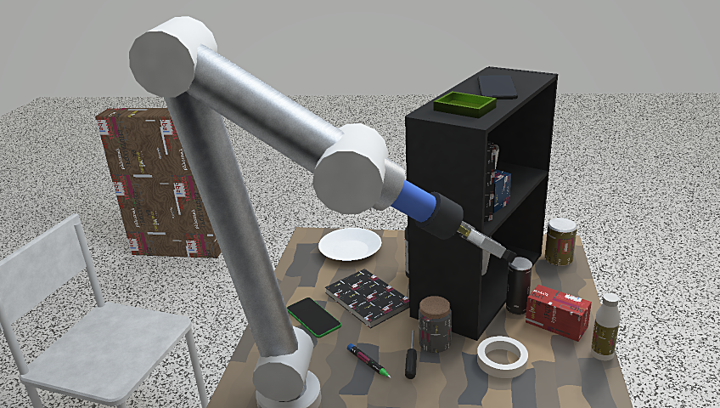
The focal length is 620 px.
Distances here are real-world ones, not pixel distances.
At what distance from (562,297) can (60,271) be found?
1.69m

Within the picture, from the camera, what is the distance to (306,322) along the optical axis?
147.6cm

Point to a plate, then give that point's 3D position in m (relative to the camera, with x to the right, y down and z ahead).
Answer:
[350,244], at (-0.028, 0.117, 1.795)

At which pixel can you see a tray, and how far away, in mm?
(467, 102), 1306 mm

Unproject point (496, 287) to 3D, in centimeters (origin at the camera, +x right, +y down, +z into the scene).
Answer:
(34.4, 21.1, 155.4)

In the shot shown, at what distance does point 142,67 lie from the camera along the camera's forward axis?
908 millimetres

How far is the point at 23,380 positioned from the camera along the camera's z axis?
2.02 m

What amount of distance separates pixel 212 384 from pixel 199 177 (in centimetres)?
182.8

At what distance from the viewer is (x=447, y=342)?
1.36m

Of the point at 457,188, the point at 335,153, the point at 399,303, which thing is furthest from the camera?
the point at 399,303

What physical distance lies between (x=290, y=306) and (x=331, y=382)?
0.29m

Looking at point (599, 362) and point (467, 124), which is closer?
point (467, 124)

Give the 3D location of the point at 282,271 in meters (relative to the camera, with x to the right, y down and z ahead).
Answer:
(-0.214, 0.186, 1.694)

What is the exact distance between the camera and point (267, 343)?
45.23 inches

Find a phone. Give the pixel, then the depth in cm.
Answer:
(497, 87), 137.2 cm

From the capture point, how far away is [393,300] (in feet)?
4.98

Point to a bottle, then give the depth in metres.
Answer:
(606, 328), 1.278 metres

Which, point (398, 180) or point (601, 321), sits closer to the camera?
point (398, 180)

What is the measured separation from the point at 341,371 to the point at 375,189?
1.999 feet

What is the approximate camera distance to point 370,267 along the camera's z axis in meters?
1.69

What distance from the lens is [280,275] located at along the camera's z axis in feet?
5.50
